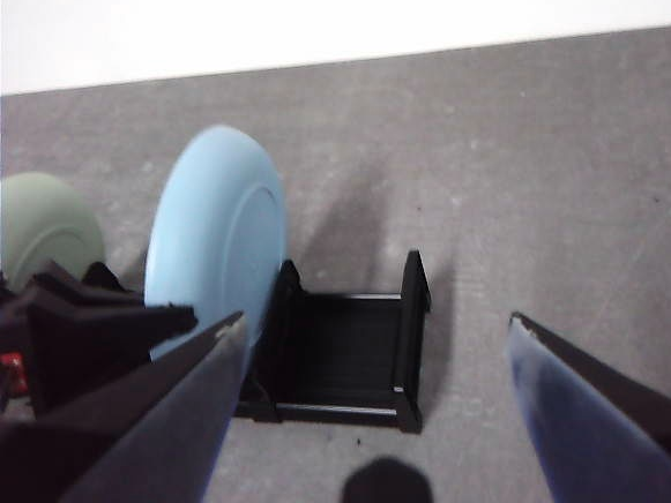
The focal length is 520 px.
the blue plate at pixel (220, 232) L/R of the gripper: left
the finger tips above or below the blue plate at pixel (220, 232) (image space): below
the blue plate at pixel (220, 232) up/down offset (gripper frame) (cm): down by 5
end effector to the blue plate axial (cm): 18
